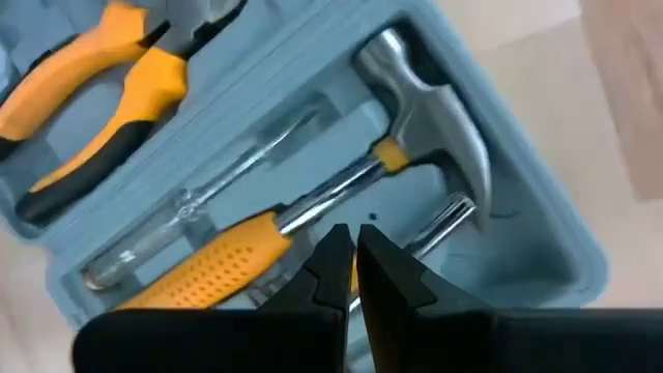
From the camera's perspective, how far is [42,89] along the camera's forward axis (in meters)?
0.150

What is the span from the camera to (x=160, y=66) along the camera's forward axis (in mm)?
134

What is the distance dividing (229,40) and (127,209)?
0.280ft

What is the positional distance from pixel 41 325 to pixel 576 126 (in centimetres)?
28.7

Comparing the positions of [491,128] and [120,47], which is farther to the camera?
[120,47]

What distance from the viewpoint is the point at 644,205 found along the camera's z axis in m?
0.123

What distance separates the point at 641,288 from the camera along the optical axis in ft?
0.414

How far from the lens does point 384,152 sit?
12.5 centimetres

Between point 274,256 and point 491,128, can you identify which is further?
point 274,256

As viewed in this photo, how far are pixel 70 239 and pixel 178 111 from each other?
84 millimetres

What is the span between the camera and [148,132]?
0.468 feet

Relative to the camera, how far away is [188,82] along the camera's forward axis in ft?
0.445

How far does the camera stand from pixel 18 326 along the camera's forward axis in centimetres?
19.8

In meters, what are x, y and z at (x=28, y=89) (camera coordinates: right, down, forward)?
(-0.135, -0.043, 0.150)

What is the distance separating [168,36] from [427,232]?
127 millimetres

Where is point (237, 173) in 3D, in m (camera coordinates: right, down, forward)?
(-0.039, -0.005, 0.140)

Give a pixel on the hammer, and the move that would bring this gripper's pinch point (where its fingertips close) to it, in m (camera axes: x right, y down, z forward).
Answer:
(435,93), offset (0.025, -0.050, 0.007)
